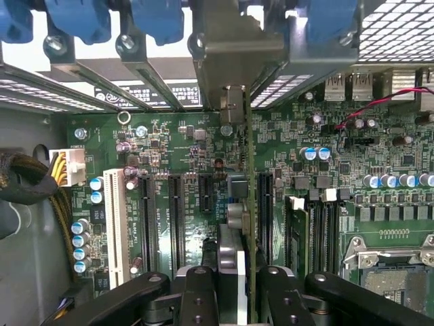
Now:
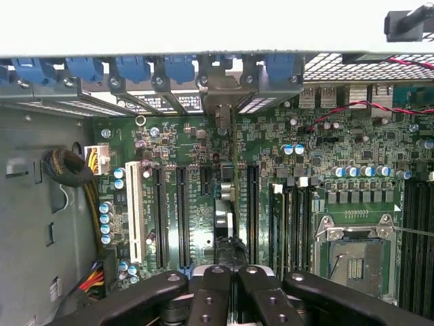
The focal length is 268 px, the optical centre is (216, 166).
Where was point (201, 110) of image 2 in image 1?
[200, 104]
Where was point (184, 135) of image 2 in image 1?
[179, 136]
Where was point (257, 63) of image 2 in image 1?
[287, 14]
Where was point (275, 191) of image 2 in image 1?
[295, 207]
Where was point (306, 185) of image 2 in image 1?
[334, 198]
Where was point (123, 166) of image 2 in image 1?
[101, 175]
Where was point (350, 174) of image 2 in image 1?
[388, 184]
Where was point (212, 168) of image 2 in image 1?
[214, 177]
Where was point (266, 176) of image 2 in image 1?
[281, 187]
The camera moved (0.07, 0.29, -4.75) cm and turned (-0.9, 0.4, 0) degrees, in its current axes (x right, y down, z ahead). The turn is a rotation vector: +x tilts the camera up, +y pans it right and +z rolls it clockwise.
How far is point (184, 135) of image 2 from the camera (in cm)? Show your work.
Match in image 1: (179, 136)
Lens distortion: small
With the camera's turn undone = (179, 136) rotated by (0.9, -0.4, 0) degrees = (177, 132)
Disparity in x = 177 − 184 = -7 px, too small to triangulate
Depth ≈ 23.1 cm
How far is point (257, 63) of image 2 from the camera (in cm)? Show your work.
Match in image 1: (287, 14)
Lens distortion: small
With the camera's turn undone = (287, 14) rotated by (0.9, -0.4, 0) degrees = (286, 9)
Disparity in y = 9 − 63 = -54 px
Pixels from centre = 9 − 166 = -157 px
Depth = (focal length × move down − pixels from centre × move ahead) / disparity = (268 × 0.29 − (-157) × (-4.75)) / (-54) = (77.72 − 745.75) / (-54) = -668.03 / (-54) = 12.4 cm
